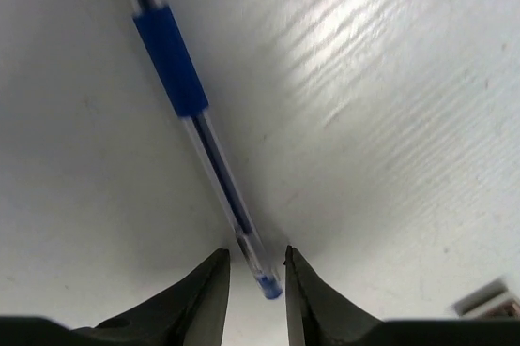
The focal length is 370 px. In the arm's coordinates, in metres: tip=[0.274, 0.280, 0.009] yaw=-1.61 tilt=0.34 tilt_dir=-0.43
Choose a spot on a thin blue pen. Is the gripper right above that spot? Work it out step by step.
Thin blue pen: at (153, 17)
Spot straight below the gripper: (255, 256)
Offset right in the picture ≈ -0.026 m
Offset up in the picture ≈ 0.087 m
Picture right, in the arm's axes = (cos(yaw), sin(yaw)) = (cos(-1.61), sin(-1.61)) = (-0.039, -0.999)
Picture up, in the arm's axes = (-sin(yaw), cos(yaw)) = (0.999, -0.039)
Move = offset right × picture right + offset up × picture up = -0.026 × (-0.039, -0.999) + 0.087 × (0.999, -0.039) = (0.088, 0.023) m
Goal = tip + move = (0.274, 0.280) + (0.088, 0.023) = (0.362, 0.303) m
Length of the move = √(0.088² + 0.023²) = 0.091 m
Lined up (within 0.02 m)? 0.091 ≥ 0.02, so no
